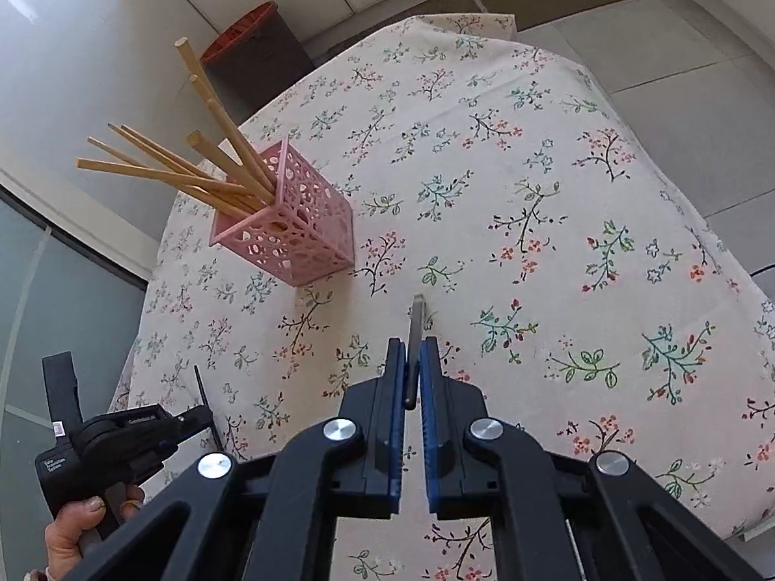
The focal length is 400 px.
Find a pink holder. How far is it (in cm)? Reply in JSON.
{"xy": [302, 239], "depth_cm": 29.9}
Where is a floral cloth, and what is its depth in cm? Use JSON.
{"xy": [580, 291], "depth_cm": 24.0}
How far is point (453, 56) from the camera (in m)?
0.424
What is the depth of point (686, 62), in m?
0.577
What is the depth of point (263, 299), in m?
0.370
